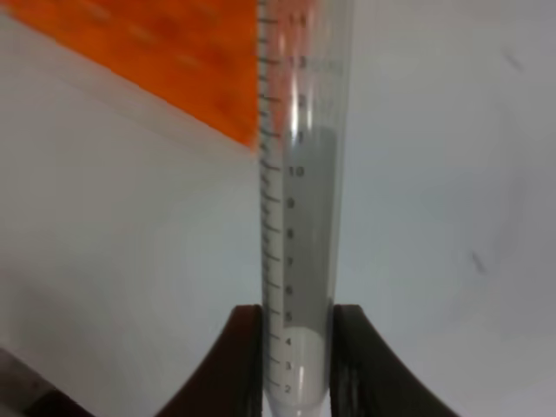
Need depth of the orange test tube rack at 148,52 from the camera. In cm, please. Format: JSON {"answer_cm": 34.9}
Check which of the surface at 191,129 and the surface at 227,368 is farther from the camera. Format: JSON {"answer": "surface at 191,129"}
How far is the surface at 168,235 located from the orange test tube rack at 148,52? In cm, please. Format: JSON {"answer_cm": 12.4}
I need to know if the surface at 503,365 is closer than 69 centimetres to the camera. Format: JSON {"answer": true}
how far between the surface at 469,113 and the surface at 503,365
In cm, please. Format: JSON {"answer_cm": 16.4}
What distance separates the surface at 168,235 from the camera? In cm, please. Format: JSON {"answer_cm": 37.1}
